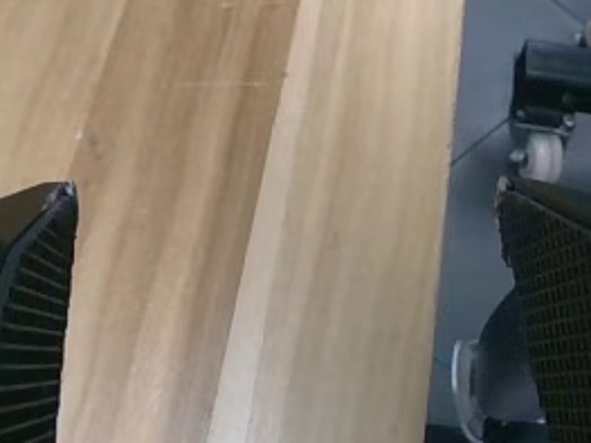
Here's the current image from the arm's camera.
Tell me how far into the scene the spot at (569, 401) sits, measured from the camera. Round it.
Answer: 4 in.
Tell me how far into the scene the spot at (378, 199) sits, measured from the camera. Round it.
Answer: 10 in.
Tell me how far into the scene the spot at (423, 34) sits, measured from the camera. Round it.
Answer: 11 in.
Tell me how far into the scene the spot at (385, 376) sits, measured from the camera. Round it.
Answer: 9 in.
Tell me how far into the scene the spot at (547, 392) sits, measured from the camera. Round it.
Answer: 4 in.
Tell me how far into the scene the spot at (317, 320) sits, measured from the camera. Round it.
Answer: 9 in.
